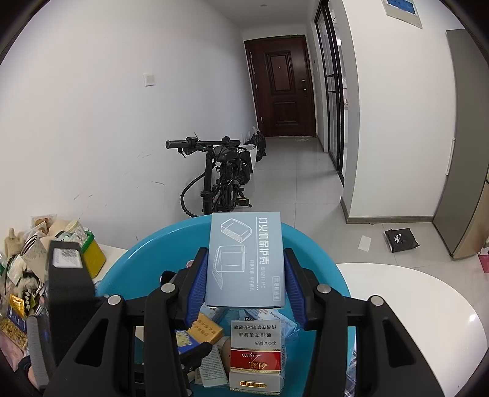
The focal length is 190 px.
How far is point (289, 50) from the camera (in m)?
2.58
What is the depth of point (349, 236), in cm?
125.0
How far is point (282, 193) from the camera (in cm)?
192.7
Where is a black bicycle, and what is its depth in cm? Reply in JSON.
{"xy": [233, 165], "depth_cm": 148.4}
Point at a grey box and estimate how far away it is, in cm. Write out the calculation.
Location: (245, 269)
Edge pixels: (209, 260), (283, 260)
Size in pixels = 283 - 209 = 74 px
True size ≈ 4.4 cm
Depth = focal length · true size / size in pixels = 190 · 4.4 / 74 = 11.3 cm
